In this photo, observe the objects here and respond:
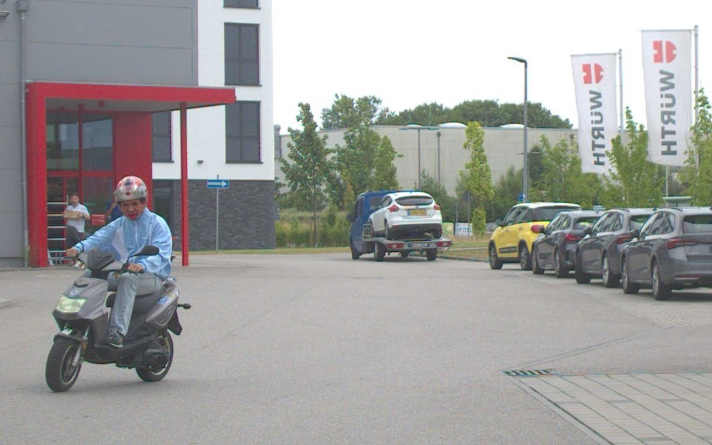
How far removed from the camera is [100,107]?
173 ft

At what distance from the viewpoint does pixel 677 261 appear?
33272mm

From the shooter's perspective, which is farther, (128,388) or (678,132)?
(678,132)

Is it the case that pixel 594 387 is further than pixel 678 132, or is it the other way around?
pixel 678 132

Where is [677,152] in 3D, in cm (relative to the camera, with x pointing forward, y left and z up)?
(6046, -920, 200)

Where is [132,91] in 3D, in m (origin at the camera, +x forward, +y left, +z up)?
(50.59, 5.35, 3.13)

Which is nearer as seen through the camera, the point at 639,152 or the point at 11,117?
the point at 11,117

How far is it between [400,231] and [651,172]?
10483mm

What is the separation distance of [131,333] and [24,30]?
3350 cm

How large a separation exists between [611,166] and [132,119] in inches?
737

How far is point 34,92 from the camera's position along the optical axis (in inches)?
1966

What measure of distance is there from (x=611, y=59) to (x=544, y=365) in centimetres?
4901

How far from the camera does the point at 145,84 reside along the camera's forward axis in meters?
50.8

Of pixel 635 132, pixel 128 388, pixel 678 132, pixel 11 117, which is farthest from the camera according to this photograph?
pixel 635 132

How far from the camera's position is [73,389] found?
1695cm

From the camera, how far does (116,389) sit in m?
17.0

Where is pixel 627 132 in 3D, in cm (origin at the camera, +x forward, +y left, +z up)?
(6780, -870, 286)

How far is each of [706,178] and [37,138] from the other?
61.3 ft

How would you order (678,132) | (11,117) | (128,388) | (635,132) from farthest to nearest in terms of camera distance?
1. (635,132)
2. (678,132)
3. (11,117)
4. (128,388)

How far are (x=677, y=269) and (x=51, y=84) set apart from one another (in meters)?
21.0

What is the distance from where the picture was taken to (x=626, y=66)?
2664 inches

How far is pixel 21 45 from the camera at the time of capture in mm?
49861

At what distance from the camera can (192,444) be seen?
13.0 meters
